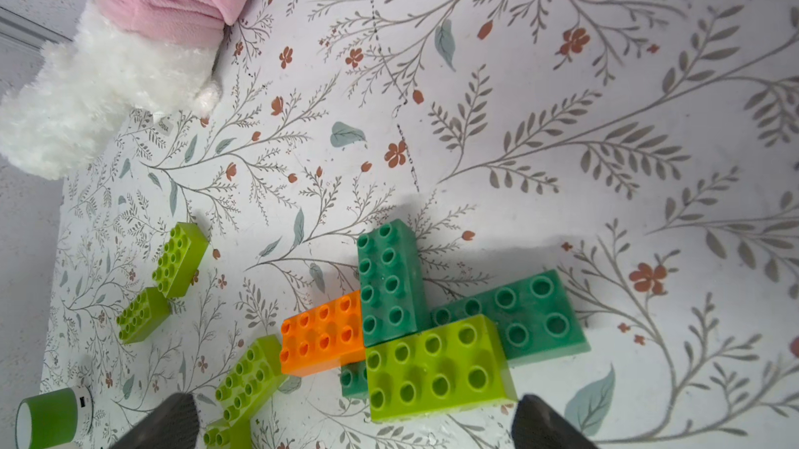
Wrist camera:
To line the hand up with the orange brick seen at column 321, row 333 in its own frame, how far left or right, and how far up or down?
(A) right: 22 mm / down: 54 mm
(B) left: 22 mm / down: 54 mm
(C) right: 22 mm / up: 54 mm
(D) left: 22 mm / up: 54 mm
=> B
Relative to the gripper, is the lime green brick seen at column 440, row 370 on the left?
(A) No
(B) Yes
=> A
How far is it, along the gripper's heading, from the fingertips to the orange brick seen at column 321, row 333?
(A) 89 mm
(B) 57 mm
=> A
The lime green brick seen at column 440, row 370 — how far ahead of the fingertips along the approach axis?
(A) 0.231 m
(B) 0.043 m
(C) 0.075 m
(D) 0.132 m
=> B
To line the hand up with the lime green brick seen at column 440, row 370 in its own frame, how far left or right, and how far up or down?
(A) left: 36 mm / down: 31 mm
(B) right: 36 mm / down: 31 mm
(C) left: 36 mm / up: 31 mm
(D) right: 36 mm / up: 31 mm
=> B
